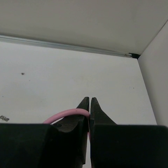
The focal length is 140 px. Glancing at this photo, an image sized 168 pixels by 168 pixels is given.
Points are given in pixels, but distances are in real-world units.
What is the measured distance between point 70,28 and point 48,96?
29.8cm

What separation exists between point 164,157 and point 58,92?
50.3 cm

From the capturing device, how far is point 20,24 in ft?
1.864

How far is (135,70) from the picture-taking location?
0.661 m

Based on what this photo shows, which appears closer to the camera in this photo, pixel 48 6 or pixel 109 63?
pixel 48 6

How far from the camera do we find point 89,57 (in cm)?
63.7

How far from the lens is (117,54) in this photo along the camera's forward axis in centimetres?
69.8

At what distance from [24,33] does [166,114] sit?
678mm

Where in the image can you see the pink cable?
(66, 113)

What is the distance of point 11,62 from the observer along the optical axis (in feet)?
1.771

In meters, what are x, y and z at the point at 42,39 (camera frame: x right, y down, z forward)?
(-0.186, -0.203, 0.637)

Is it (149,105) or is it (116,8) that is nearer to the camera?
(116,8)

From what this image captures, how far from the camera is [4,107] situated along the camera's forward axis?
0.454m

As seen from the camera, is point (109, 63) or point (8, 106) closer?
point (8, 106)

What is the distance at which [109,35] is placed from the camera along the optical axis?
613 mm

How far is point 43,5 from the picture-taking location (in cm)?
49.6

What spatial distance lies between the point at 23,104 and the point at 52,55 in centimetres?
23.9

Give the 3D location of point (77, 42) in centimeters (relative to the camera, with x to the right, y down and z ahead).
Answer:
(-3.2, -19.5, 65.6)
